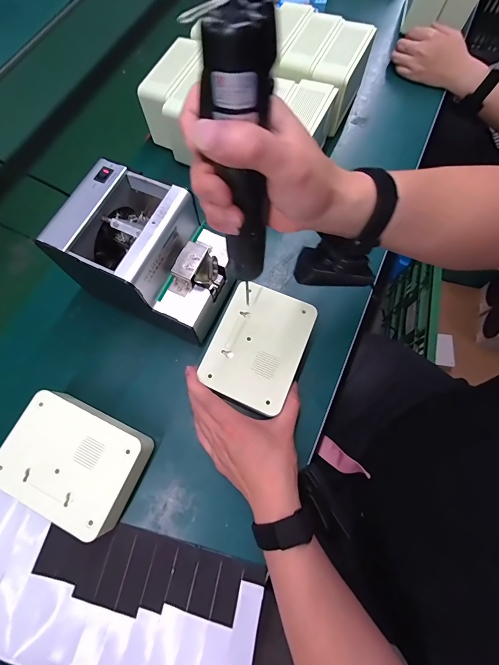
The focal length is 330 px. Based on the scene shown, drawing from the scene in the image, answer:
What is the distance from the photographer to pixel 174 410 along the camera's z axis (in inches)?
16.76

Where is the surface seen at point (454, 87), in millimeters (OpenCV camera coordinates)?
(356, -432, 565)

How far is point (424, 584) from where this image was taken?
0.359 m

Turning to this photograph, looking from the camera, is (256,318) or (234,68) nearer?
(234,68)

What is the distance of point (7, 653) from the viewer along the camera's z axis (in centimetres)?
33.6

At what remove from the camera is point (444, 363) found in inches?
37.66

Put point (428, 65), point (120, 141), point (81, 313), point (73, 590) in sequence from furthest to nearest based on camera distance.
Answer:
point (120, 141)
point (428, 65)
point (81, 313)
point (73, 590)

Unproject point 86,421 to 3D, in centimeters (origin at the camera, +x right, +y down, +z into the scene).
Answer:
(-17.9, 9.5, 35.4)

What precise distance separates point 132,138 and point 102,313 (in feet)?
1.561

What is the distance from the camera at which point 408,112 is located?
57.1 centimetres

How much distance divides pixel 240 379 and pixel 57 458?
0.210m

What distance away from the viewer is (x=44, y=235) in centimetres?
32.1

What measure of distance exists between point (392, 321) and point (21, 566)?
1.040 m

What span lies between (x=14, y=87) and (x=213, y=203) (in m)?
0.757

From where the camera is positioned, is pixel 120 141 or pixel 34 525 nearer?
pixel 34 525

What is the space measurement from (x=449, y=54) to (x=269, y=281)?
0.503 m

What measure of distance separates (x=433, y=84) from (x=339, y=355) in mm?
534

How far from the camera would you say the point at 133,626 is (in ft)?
1.150

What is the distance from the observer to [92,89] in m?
0.680

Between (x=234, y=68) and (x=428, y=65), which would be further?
(x=428, y=65)

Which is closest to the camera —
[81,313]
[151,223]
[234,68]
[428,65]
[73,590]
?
[234,68]

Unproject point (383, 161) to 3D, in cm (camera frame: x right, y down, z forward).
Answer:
(23.3, -30.3, 56.8)

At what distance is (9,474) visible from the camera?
337 mm
